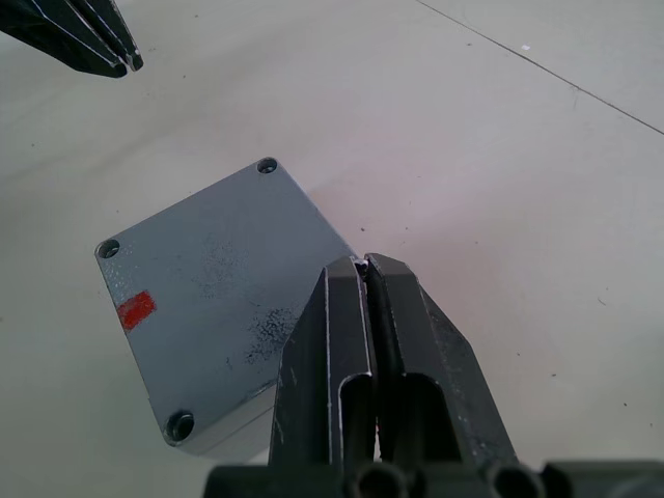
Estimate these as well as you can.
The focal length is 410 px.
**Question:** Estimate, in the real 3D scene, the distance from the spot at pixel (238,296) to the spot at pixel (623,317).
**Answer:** It comes to 6 inches.

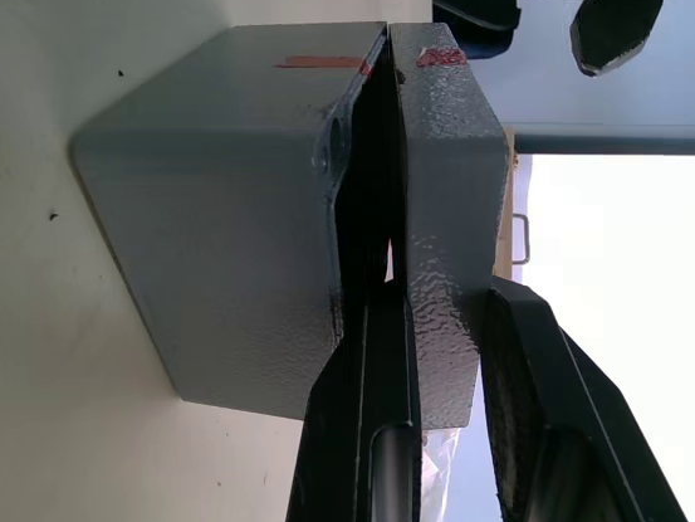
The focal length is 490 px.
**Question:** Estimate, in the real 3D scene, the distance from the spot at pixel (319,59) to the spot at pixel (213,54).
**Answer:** It comes to 1 inch.

